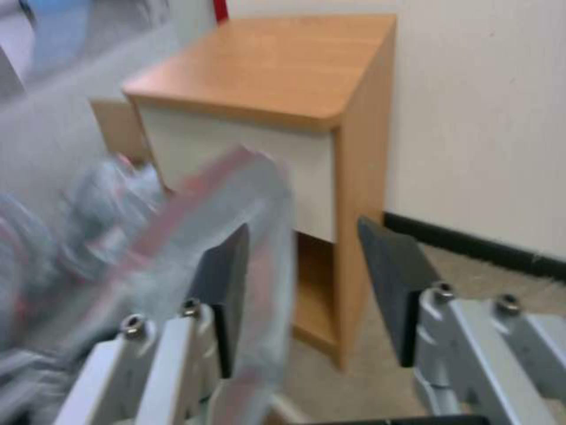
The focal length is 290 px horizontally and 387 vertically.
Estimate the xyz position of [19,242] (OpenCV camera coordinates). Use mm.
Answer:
(-702, 55, 754)

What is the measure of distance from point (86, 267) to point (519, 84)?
110.1cm

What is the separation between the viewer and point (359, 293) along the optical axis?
0.630 m

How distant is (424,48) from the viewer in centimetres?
60.0

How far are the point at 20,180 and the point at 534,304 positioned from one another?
187.4cm

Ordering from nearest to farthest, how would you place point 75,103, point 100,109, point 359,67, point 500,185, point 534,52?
point 359,67, point 534,52, point 500,185, point 100,109, point 75,103

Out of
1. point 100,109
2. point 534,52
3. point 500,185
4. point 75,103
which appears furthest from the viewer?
point 75,103

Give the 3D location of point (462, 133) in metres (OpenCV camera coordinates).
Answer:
(0.409, -0.139, 0.652)

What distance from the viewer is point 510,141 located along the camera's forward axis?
0.617m

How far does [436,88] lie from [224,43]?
1.517 feet

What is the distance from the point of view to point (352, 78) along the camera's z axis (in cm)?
40.1

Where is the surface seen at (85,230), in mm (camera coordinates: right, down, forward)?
(-588, 35, 844)

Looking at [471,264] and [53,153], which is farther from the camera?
[53,153]

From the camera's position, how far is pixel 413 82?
2.109 ft

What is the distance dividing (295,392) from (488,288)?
0.510 meters

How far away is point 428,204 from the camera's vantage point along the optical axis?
781mm

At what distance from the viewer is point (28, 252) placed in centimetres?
75.0

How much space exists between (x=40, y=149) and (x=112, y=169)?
86.8 cm

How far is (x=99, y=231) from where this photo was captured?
86.8 cm

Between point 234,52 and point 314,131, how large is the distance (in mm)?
257

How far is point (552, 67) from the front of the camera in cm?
52.7

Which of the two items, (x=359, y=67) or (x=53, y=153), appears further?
(x=53, y=153)

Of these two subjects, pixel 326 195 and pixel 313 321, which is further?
pixel 313 321
